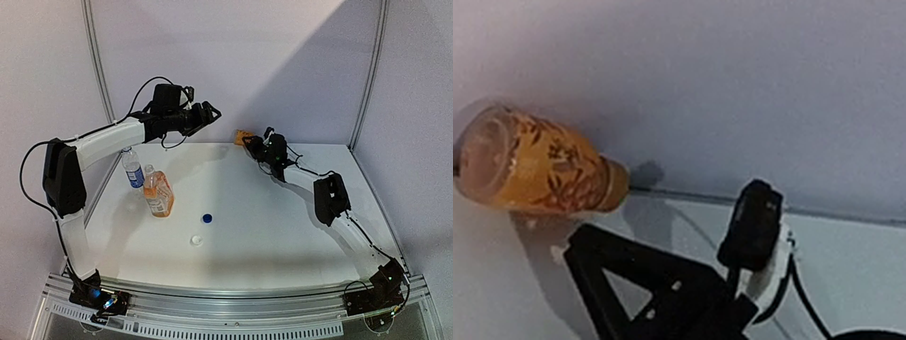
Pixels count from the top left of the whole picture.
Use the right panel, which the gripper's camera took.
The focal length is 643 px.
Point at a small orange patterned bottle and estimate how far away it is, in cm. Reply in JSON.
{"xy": [539, 164], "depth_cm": 37.7}
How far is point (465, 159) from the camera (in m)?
0.390
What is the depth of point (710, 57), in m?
0.415
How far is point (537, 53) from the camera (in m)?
0.356
